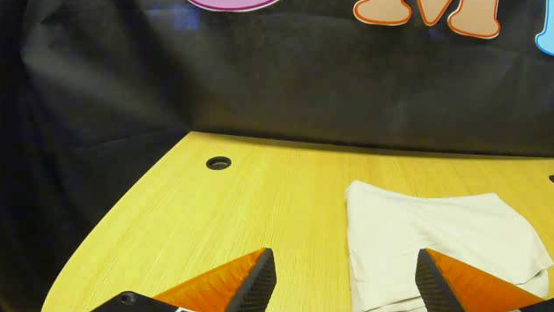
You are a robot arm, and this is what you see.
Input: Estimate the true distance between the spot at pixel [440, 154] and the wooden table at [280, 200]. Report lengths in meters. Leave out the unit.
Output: 0.407
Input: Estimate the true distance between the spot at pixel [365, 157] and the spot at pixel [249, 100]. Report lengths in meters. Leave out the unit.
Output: 0.292
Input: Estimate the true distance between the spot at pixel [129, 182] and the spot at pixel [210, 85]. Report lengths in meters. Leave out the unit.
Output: 0.399
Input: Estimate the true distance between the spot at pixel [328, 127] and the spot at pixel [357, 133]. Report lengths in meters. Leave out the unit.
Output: 0.063
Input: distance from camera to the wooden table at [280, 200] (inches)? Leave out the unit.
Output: 20.0
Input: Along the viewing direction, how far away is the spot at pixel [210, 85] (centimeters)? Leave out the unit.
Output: 57.7
